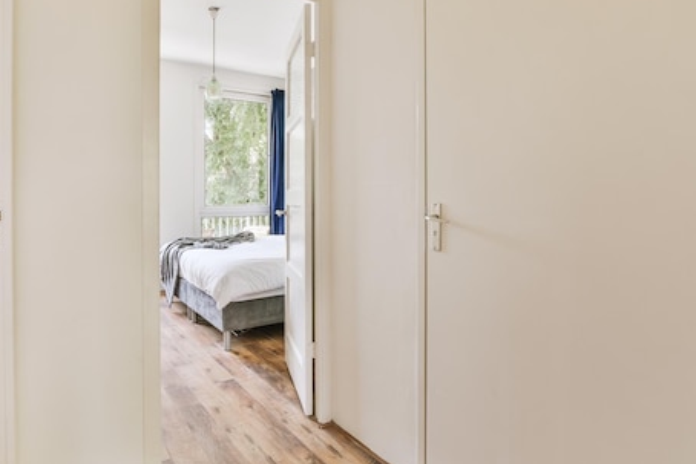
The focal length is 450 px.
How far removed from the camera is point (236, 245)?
415cm

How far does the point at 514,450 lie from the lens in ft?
4.70

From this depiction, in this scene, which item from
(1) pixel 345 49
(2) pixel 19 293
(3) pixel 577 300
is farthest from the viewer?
(1) pixel 345 49

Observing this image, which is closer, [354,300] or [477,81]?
[477,81]

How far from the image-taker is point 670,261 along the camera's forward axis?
3.50ft

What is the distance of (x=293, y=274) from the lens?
256 centimetres

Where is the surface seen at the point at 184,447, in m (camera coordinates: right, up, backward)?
(-0.73, -0.95, -2.00)

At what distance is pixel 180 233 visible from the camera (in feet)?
17.8

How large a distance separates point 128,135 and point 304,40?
104 cm

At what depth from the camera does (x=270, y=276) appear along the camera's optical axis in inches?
135

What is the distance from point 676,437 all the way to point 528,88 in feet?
3.10

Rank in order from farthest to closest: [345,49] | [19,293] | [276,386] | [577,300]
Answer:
[276,386], [345,49], [19,293], [577,300]

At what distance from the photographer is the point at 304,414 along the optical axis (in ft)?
7.59

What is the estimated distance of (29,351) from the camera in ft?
4.94

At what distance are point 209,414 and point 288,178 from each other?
138cm

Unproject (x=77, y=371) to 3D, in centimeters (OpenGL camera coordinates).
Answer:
(-98, -50, -160)

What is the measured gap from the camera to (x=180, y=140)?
5.32 metres

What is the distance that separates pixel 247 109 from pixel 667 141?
5448mm

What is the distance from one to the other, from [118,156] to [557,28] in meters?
1.51

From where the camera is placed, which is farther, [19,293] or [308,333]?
[308,333]

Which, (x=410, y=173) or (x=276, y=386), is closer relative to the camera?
(x=410, y=173)

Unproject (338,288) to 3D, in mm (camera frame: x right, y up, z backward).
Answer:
(-52, -269, -2178)

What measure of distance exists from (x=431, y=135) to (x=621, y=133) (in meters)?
0.64
